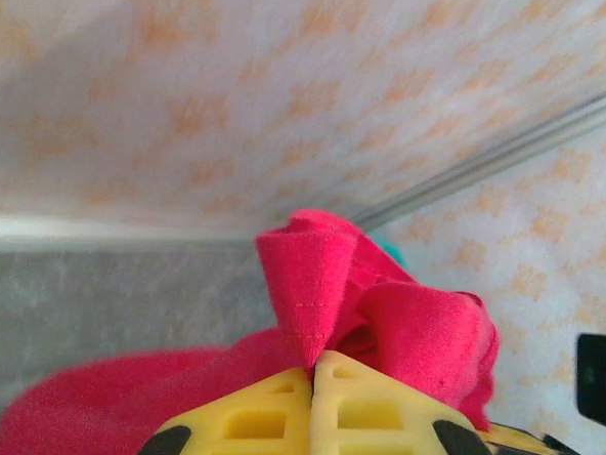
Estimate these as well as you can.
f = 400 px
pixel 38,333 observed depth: 30 cm
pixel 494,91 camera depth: 43 cm
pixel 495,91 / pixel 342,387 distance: 45 cm
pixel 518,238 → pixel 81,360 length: 61 cm
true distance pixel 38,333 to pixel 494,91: 48 cm
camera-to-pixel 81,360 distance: 32 cm
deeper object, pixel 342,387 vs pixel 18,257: pixel 18,257
